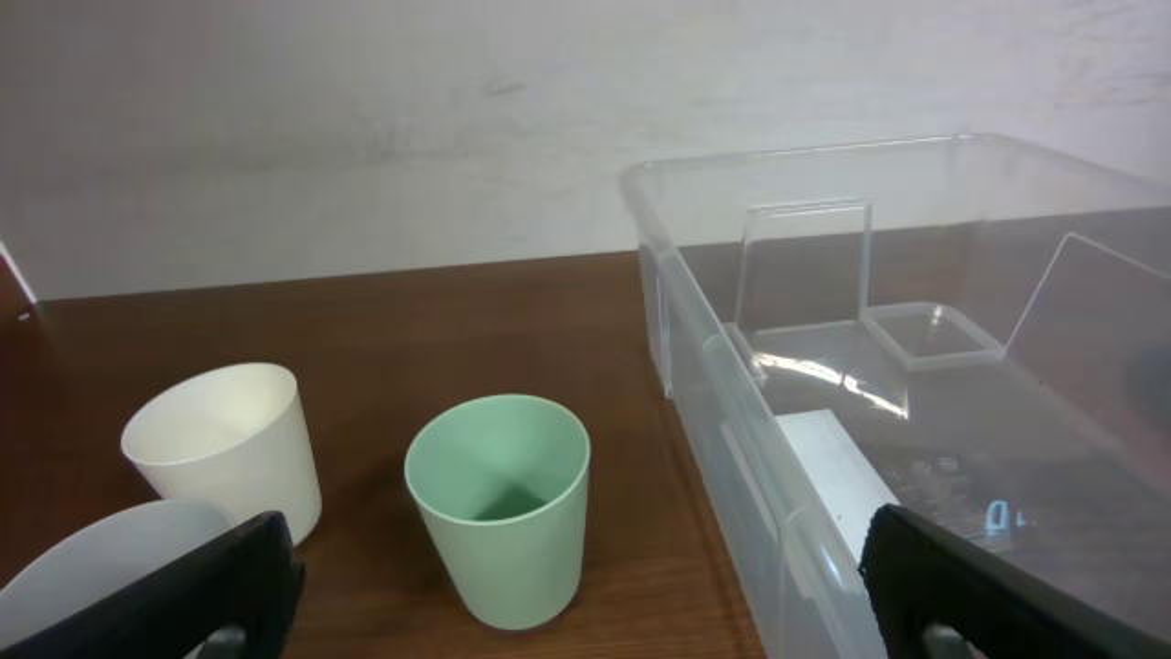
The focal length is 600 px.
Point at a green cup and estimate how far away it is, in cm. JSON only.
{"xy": [498, 458], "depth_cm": 29.1}
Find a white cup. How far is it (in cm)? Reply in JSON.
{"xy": [180, 442], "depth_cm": 30.4}
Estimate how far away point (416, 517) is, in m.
0.330
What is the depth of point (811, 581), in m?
0.136
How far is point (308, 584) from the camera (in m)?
0.295
